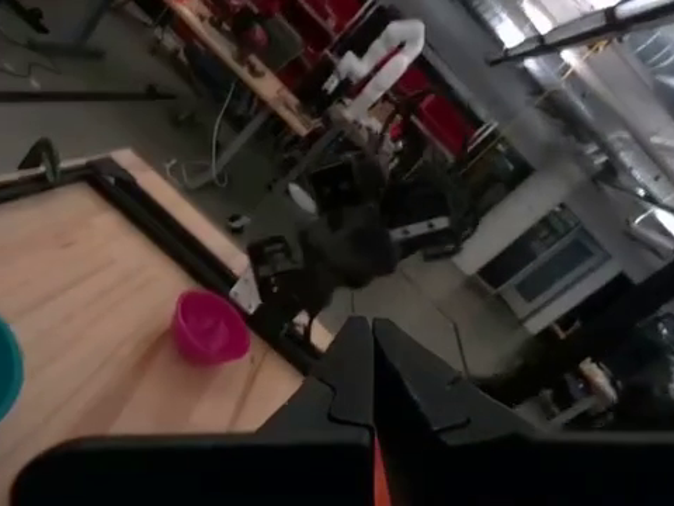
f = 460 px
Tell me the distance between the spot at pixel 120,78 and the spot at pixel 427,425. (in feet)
12.1 ft.
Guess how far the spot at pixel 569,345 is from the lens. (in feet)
2.4 ft.
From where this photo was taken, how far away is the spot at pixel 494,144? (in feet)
16.2 ft.
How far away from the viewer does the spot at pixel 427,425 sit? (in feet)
0.2 ft.
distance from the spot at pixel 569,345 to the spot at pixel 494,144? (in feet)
15.2 ft.
